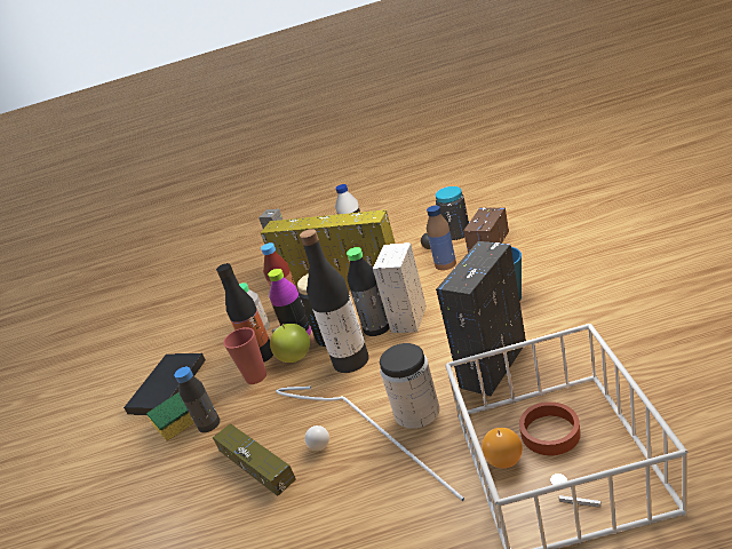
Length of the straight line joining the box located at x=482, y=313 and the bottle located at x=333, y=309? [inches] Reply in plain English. Just about 11.5 in.
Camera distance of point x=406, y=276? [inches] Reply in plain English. Somewhere near 50.5 in.
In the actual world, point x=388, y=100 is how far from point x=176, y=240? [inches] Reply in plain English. 48.1 in or so.
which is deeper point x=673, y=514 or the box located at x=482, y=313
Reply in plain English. It's the box located at x=482, y=313.
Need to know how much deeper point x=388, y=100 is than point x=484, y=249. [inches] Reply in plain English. The gap is 67.1 in.
